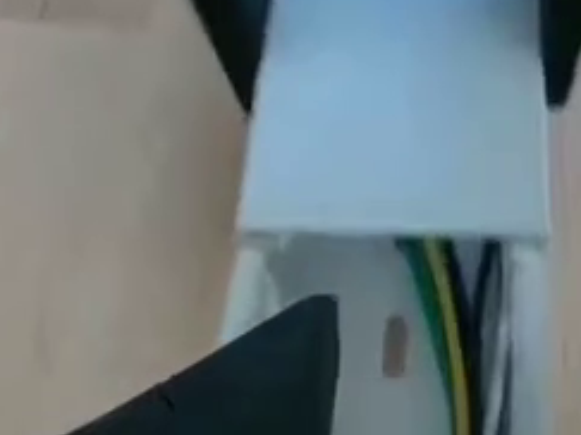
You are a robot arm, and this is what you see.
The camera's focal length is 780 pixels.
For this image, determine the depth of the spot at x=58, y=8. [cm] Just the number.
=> 22.9
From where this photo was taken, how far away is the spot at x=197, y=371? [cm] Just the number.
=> 8.4
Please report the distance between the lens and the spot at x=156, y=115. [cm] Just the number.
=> 21.0
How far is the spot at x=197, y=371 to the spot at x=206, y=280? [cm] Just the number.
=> 10.5
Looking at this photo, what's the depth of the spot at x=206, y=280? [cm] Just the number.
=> 18.9
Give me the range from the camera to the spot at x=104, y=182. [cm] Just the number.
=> 20.3
